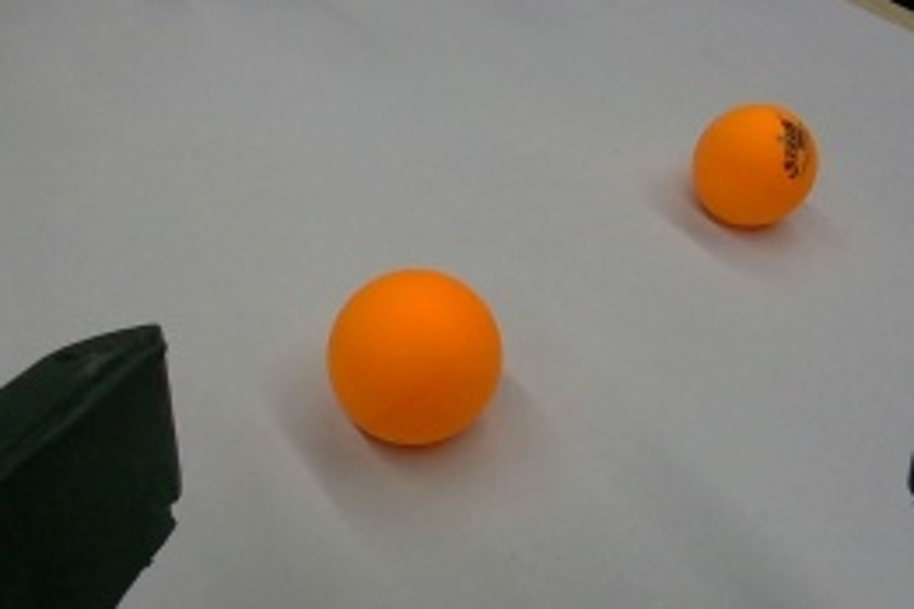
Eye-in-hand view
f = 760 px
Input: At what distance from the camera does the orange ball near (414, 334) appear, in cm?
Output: 16.0 cm.
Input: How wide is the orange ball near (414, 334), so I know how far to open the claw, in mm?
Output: 38 mm.
